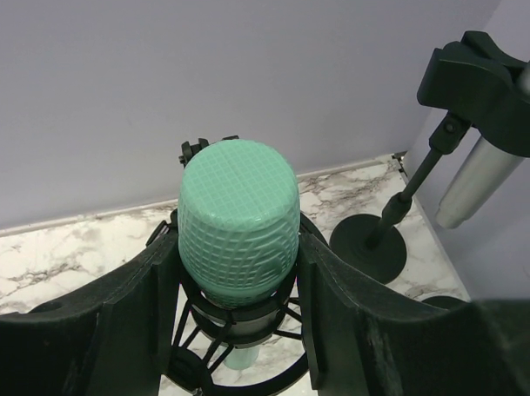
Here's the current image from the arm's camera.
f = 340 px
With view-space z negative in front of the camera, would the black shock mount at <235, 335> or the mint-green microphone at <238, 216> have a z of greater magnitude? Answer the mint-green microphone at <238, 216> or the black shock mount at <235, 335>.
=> The black shock mount
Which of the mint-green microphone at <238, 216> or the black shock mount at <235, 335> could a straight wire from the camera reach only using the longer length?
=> The black shock mount
